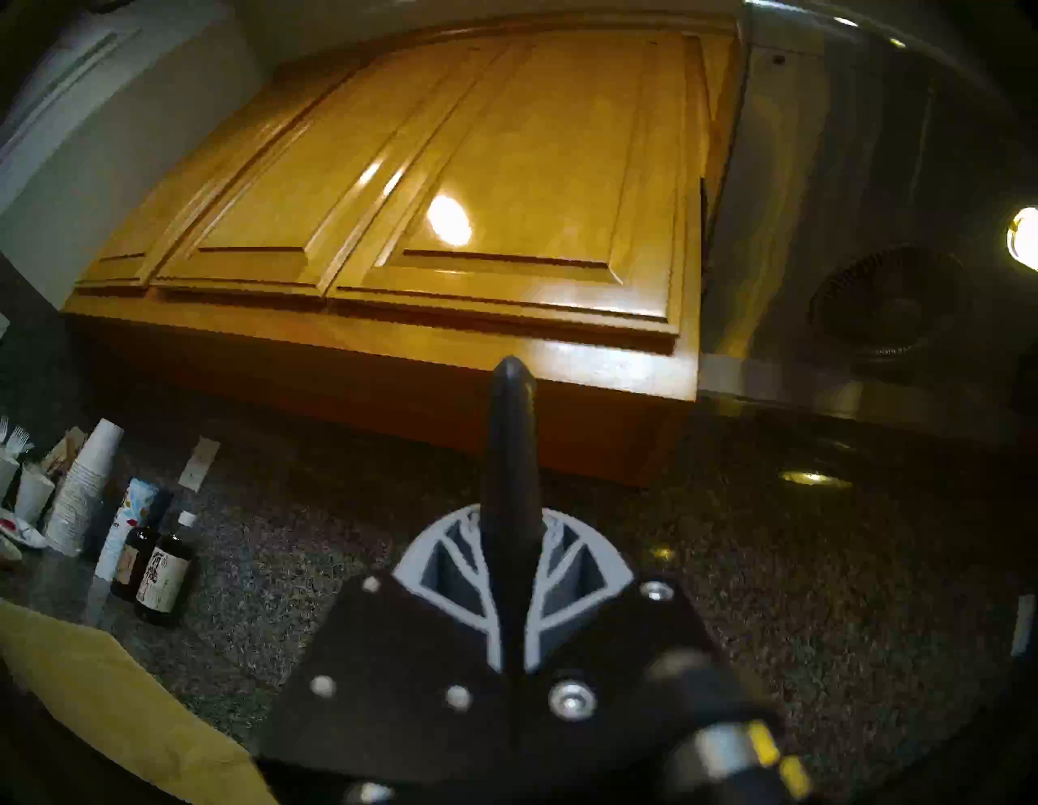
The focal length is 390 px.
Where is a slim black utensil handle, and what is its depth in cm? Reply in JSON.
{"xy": [509, 507], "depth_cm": 10.2}
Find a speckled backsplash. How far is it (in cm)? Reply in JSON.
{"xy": [866, 599], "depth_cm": 45.4}
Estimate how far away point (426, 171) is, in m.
0.569
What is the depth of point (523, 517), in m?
0.101
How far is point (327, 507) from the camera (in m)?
0.662
